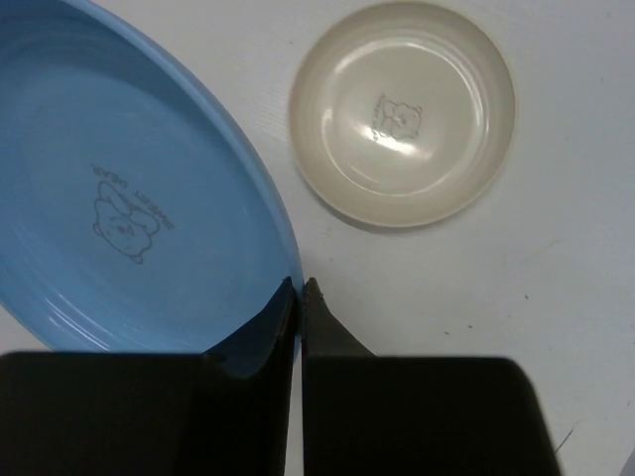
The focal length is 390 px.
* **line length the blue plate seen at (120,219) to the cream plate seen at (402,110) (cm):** 27
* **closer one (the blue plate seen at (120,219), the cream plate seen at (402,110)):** blue plate
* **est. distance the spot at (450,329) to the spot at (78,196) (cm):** 32
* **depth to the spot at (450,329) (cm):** 36
